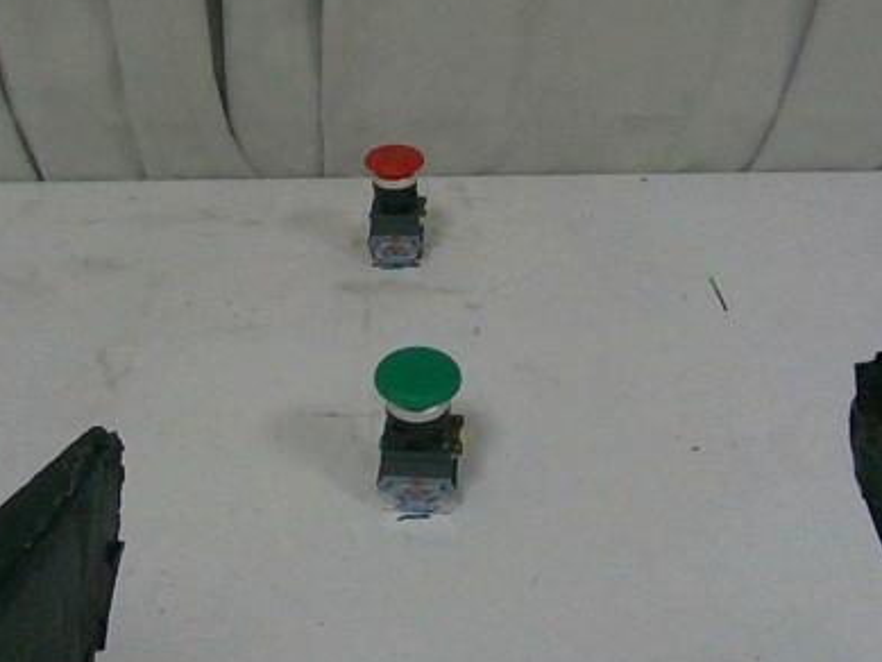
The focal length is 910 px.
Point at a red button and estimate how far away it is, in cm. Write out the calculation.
Pixel: (391, 162)
Edge pixels: (366, 163), (422, 163)
Size in pixels = 422 - 366 = 56 px
Physical size ≈ 3.6 cm
Depth = focal length × physical size / size in pixels = 910 × 3.6 / 56 = 58.5 cm
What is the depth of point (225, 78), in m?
0.664
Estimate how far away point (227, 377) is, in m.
0.518
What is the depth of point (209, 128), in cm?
68.6
